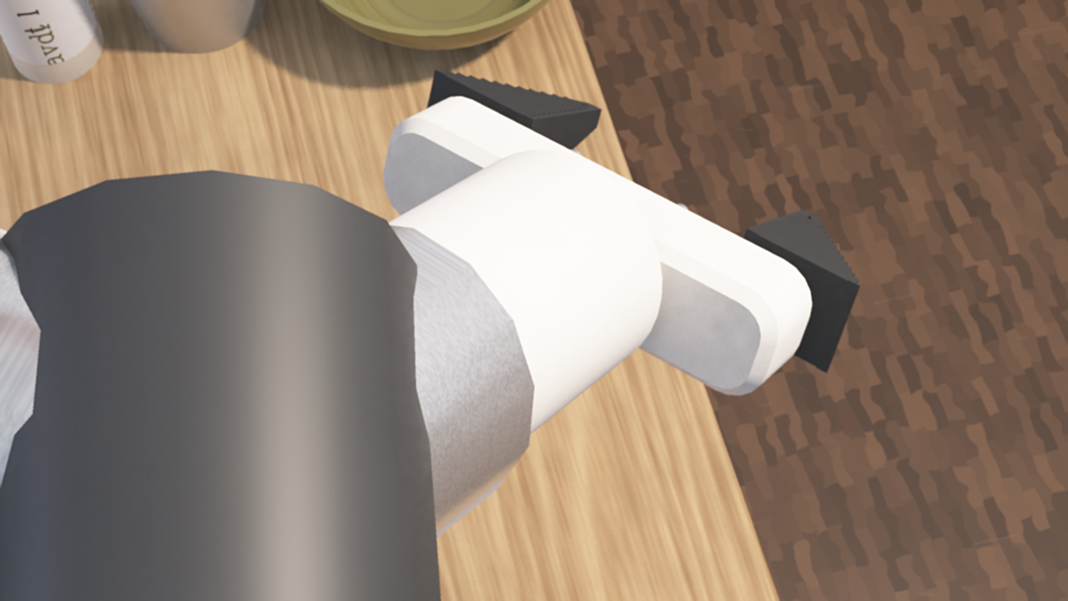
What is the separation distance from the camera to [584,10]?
5.312 ft

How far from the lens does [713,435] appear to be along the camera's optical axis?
77.1 centimetres

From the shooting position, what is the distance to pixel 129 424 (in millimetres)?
340

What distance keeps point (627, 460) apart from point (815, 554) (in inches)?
25.52

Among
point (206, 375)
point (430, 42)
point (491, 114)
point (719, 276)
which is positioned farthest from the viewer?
point (430, 42)

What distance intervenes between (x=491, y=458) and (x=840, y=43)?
1243 mm

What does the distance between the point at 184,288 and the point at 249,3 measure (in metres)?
0.521

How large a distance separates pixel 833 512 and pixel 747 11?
463 millimetres

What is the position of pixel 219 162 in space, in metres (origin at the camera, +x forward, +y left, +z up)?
(0.840, 0.140, 0.062)

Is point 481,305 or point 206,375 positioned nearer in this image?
point 206,375

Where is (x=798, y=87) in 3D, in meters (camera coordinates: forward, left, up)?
(1.576, -0.222, 0.179)

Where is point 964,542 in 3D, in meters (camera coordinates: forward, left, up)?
(1.382, -0.317, -0.178)

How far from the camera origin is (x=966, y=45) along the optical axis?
1.592 meters

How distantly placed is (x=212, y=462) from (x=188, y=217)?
0.052m

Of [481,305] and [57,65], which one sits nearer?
[481,305]

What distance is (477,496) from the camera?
1.369ft

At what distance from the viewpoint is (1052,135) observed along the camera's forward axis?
1547 mm

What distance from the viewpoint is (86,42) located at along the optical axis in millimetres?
852

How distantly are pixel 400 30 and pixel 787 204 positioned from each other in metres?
0.760

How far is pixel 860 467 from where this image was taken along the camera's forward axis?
1.412 meters

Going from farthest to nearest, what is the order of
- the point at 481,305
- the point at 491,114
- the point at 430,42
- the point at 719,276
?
the point at 430,42 > the point at 491,114 > the point at 719,276 > the point at 481,305

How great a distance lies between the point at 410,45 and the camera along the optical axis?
32.52 inches

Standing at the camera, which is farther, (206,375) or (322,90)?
(322,90)
